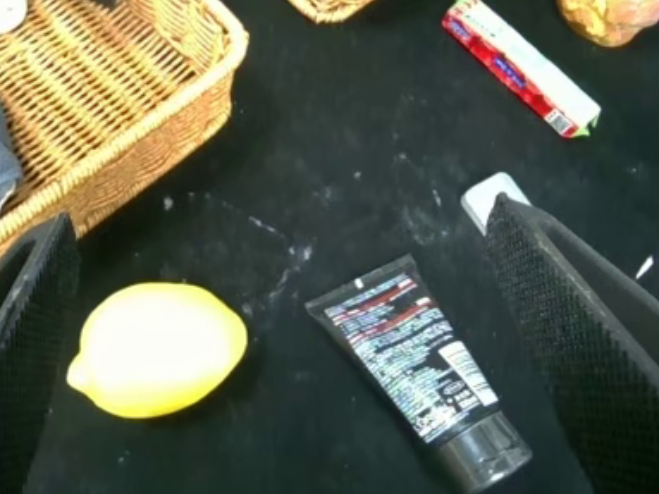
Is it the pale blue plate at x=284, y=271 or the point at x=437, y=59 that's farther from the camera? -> There isn't a pale blue plate in this view.
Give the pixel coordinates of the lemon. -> x=157, y=348
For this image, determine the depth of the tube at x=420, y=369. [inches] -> About 12.2 in.
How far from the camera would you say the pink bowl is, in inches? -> I can't find the pink bowl in this picture.
